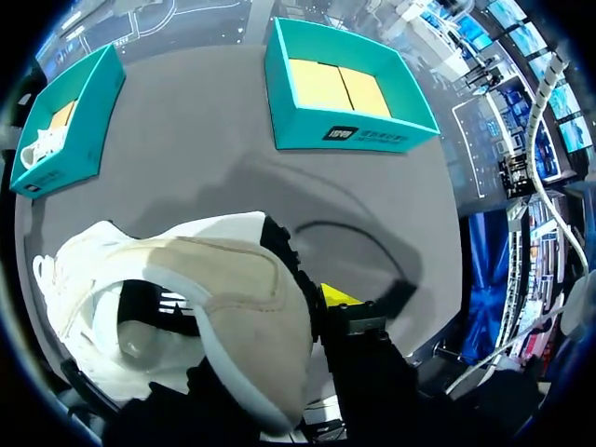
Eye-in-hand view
* **depth at pixel [429, 216]:** 49 centimetres
* **viewer distance to pixel [294, 178]:** 38 centimetres
* **depth of pixel [450, 88]:** 169 centimetres
* **pixel [252, 186] or pixel [350, 173] nearer camera:** pixel [252, 186]
* **pixel [409, 176] depth from viewpoint:** 48 centimetres
